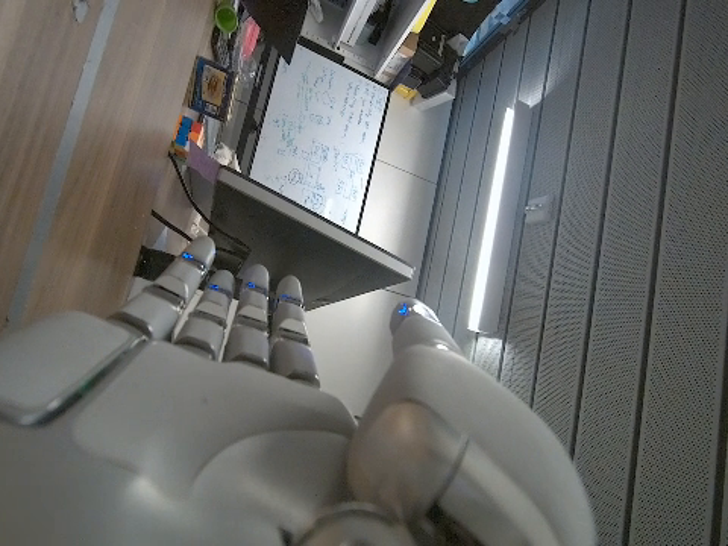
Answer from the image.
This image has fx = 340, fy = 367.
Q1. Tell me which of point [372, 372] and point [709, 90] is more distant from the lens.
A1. Point [372, 372]

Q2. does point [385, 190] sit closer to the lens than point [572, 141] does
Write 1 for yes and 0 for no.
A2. 0

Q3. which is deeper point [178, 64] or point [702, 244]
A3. Point [702, 244]

